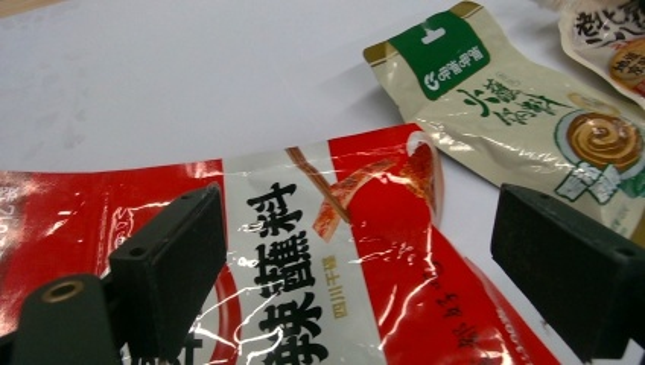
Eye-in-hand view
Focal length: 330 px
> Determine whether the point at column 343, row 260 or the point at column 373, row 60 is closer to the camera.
the point at column 343, row 260
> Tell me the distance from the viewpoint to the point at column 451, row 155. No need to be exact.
7 inches
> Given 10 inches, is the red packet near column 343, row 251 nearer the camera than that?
yes
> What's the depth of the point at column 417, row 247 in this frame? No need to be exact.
5 inches
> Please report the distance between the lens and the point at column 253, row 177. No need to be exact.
7 inches
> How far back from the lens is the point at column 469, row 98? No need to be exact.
8 inches
